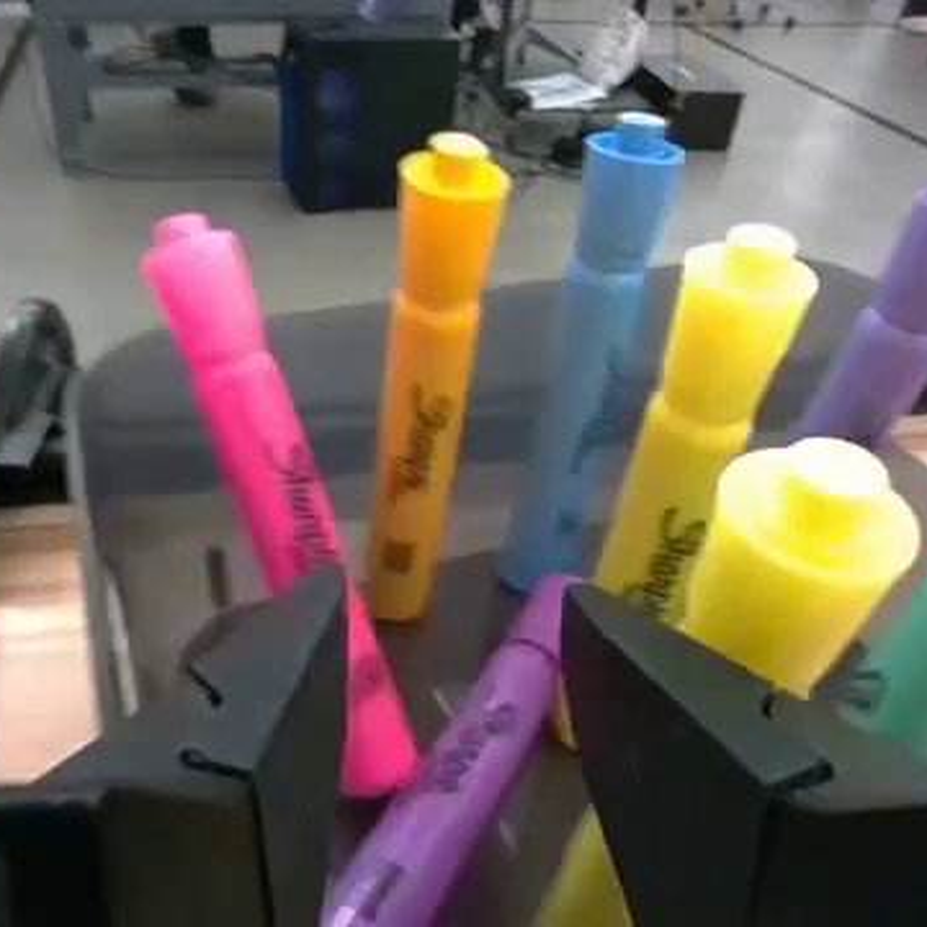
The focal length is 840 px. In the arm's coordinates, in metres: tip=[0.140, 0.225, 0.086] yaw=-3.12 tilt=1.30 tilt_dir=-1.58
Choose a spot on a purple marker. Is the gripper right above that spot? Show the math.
Purple marker: at (395, 879)
Where the gripper would land: (408, 863)
Gap right in the picture ≈ -0.002 m
Gap up in the picture ≈ -0.002 m
Picture right, in the arm's axes = (cos(yaw), sin(yaw)) = (cos(-3.12), sin(-3.12)) = (-1.000, -0.022)
Picture up, in the arm's axes = (-sin(yaw), cos(yaw)) = (0.022, -1.000)
Move = gap right · picture right + gap up · picture up = -0.002 · (-1.000, -0.022) + (-0.002) · (0.022, -1.000) = (0.002, 0.002) m
Goal = tip + move = (0.140, 0.225) + (0.002, 0.002) = (0.142, 0.227) m
Distance to move = √(0.002² + 0.002²) = 0.003 m
Lined up (within 0.02 m)? 0.003 < 0.02, so yes
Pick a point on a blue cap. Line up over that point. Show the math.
Blue cap: at (629, 171)
Where the gripper would land: (408, 863)
Gap right in the picture ≈ 0.032 m
Gap up in the picture ≈ 0.079 m
Picture right, in the arm's axes = (cos(yaw), sin(yaw)) = (cos(-3.12), sin(-3.12)) = (-1.000, -0.022)
Picture up, in the arm's axes = (-sin(yaw), cos(yaw)) = (0.022, -1.000)
Move = gap right · picture right + gap up · picture up = 0.032 · (-1.000, -0.022) + 0.079 · (0.022, -1.000) = (-0.030, -0.080) m
Goal = tip + move = (0.140, 0.225) + (-0.030, -0.080) = (0.110, 0.145) m
Distance to move = √((-0.030)² + (-0.080)²) = 0.085 m
Already lined up (within 0.02 m)? 0.085 ≥ 0.02, so no
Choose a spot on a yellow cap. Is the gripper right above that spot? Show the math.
Yellow cap: at (454, 202)
Where the gripper would land: (408, 863)
Gap right in the picture ≈ -0.001 m
Gap up in the picture ≈ 0.066 m
Picture right, in the arm's axes = (cos(yaw), sin(yaw)) = (cos(-3.12), sin(-3.12)) = (-1.000, -0.022)
Picture up, in the arm's axes = (-sin(yaw), cos(yaw)) = (0.022, -1.000)
Move = gap right · picture right + gap up · picture up = -0.001 · (-1.000, -0.022) + 0.066 · (0.022, -1.000) = (0.002, -0.066) m
Goal = tip + move = (0.140, 0.225) + (0.002, -0.066) = (0.142, 0.159) m
Distance to move = √(0.002² + (-0.066)²) = 0.066 m
Lined up (within 0.02 m)? 0.066 ≥ 0.02, so no
